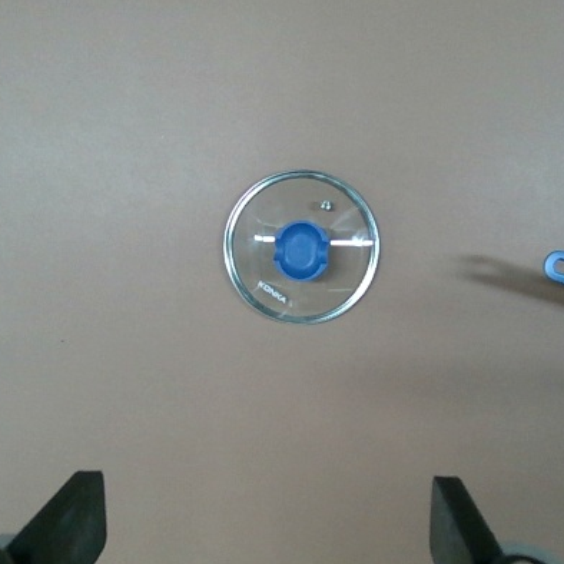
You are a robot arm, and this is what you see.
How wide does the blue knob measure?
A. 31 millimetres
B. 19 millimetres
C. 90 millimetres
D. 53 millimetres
D.
